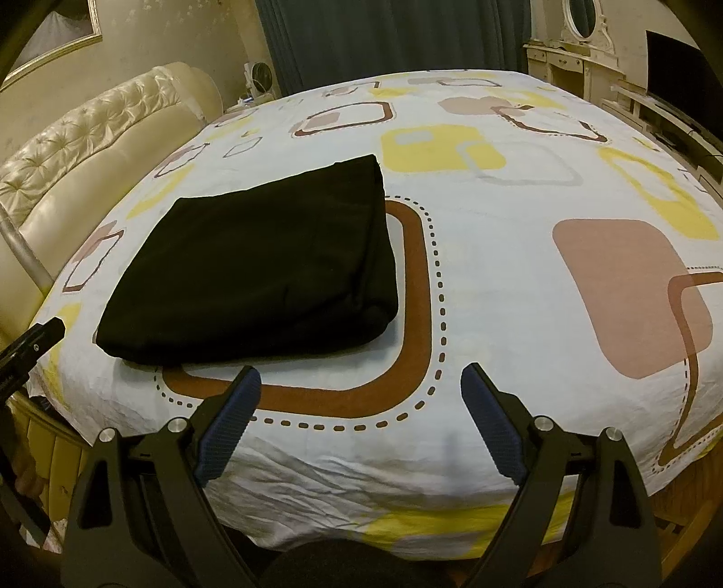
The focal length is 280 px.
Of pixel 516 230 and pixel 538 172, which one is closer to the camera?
pixel 516 230

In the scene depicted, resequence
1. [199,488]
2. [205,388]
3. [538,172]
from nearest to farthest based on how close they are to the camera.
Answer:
1. [199,488]
2. [205,388]
3. [538,172]

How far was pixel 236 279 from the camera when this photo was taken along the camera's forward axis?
0.631 feet

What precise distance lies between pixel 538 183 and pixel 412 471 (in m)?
0.33

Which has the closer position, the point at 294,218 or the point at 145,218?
the point at 294,218

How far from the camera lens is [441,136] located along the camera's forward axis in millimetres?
410

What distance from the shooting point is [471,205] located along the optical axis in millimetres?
267

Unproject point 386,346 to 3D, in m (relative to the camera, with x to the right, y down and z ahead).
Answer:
(0.016, 0.037, 0.184)

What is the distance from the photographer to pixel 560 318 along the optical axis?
166 millimetres

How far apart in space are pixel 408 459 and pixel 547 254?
20.0cm

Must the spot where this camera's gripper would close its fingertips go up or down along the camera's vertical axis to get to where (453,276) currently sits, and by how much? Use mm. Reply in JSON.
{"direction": "up", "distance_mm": 48}

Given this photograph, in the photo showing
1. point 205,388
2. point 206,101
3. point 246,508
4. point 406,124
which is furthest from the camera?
point 206,101

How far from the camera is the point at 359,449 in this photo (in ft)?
0.47

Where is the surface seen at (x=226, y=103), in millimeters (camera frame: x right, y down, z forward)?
(-1176, -1629, 1810)

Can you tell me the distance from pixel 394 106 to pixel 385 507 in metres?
0.78

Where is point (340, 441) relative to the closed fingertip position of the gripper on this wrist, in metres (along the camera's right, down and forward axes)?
(-0.013, 0.052, 0.018)

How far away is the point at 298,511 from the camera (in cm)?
13.7

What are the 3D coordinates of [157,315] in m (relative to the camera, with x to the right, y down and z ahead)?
(-0.170, 0.020, 0.187)

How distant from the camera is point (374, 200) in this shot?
214 mm

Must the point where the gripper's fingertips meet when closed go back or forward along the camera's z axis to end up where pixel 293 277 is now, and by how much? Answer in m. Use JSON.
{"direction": "forward", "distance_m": 0.045}

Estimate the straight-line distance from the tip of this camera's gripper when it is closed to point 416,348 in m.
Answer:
0.06

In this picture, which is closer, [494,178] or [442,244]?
[442,244]

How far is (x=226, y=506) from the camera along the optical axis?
14.3 centimetres

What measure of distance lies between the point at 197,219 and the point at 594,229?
0.43 m

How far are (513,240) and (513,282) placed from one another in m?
0.05

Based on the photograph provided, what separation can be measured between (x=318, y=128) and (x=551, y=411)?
0.68m

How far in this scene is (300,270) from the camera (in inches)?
7.05
